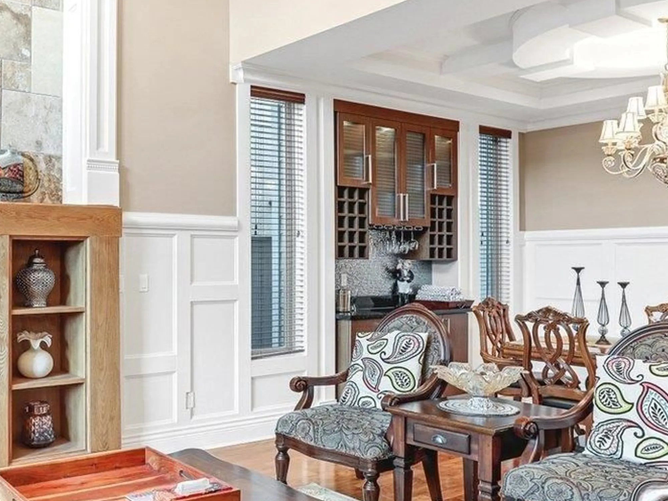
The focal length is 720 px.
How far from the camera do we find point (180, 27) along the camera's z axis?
4.76m

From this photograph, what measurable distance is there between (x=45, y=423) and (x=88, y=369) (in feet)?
1.34

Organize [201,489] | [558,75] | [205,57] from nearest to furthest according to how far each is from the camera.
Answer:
1. [201,489]
2. [205,57]
3. [558,75]

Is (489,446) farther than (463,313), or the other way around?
(463,313)

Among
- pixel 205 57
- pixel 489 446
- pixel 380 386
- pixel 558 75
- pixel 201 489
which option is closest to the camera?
pixel 201 489

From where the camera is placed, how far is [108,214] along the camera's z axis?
405 cm

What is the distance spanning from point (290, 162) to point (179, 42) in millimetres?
1280

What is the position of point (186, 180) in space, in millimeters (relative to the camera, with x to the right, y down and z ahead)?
(-996, -469, 4762)

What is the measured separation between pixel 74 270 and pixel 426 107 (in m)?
3.78

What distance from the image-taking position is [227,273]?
4.99m

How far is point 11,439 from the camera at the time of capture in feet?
12.0

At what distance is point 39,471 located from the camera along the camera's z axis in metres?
2.16

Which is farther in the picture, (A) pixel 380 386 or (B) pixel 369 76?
(B) pixel 369 76

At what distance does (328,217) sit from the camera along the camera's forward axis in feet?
18.9

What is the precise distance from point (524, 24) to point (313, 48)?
1.54 meters

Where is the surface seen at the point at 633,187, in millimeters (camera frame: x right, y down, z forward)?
(2756, -575, 7399)

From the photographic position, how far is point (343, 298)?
5.94 metres

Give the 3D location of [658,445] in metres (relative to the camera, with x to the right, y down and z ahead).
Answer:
(1.20, 0.74, 2.92)

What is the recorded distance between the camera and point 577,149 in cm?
777

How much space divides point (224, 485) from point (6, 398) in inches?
83.6

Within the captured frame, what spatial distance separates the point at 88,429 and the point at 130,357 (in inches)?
24.2

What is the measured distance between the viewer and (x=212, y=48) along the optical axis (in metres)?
4.93

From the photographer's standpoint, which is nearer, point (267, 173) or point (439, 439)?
point (439, 439)
